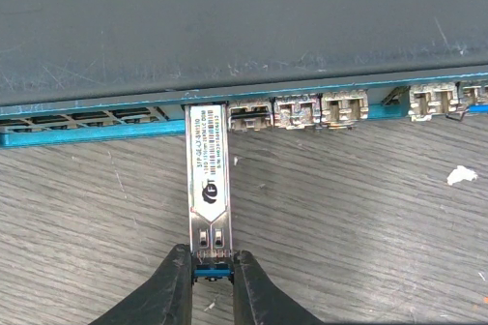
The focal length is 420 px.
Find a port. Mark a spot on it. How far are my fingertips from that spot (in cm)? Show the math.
Where the fingertips would meet: pixel (213, 260), depth ~ 14.9 cm
Port: pixel (345, 104), depth ~ 12.5 cm
Forward = object depth - fingertip depth = 12.5 - 14.9 = -2.4 cm
Right of the fingertips ~ 4.0 cm
Down from the fingertips ~ -4.9 cm
Distance = sqrt(forward**2 + right**2 + down**2) = sqrt((-2.4)**2 + 4.0**2 + (-4.9)**2) = 6.8 cm
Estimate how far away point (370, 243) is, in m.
0.15
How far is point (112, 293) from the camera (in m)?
0.16
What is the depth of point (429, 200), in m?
0.15
